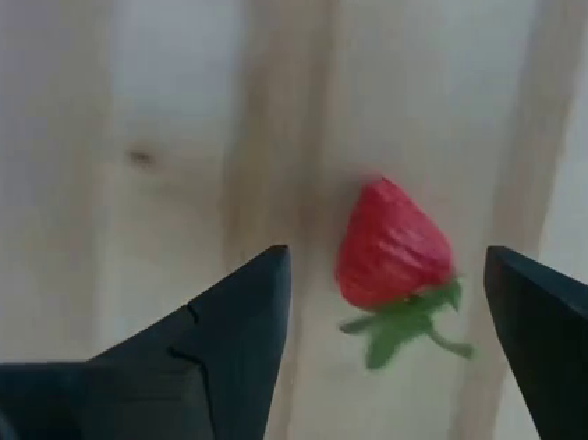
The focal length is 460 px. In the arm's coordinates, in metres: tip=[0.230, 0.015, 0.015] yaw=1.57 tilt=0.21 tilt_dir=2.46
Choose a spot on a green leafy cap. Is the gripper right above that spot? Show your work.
Green leafy cap: pixel (401, 322)
Where the gripper would land: (394, 252)
Offset right in the picture: about 0.004 m
Offset up in the picture: about -0.023 m
Picture right, in the arm's axes = (cos(yaw), sin(yaw)) = (cos(1.57), sin(1.57)) = (0.001, 1.000)
Picture up, in the arm's axes = (-sin(yaw), cos(yaw)) = (-1.000, 0.001)
Move = offset right * picture right + offset up * picture up = 0.004 * (0.001, 1.000) + (-0.023) * (-1.000, 0.001) = (0.023, 0.004) m
Target = tip + move = (0.230, 0.015) + (0.023, 0.004) = (0.253, 0.019) m
Length of the move = sqrt(0.023^2 + 0.004^2) = 0.023 m
Lined up (within 0.02 m)? 0.023 >= 0.02, so no
